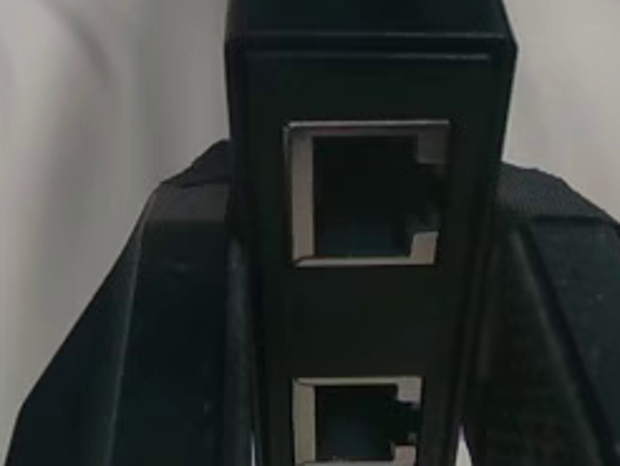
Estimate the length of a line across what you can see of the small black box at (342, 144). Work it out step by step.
Physical size ≈ 2.0 cm
Edge pixels: (233, 144), (500, 144)
Size in pixels = 500 − 233 = 267 px
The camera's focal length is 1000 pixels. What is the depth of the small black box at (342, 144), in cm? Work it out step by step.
Distance = focal length × physical size / size in pixels = 1000 × 2.0 / 267 = 7.5 cm
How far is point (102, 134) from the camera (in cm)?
27.1
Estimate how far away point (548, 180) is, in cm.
8.3
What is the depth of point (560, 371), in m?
0.064
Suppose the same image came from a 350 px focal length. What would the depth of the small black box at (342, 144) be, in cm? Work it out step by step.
Distance = focal length × physical size / size in pixels = 350 × 2.0 / 267 = 2.6 cm
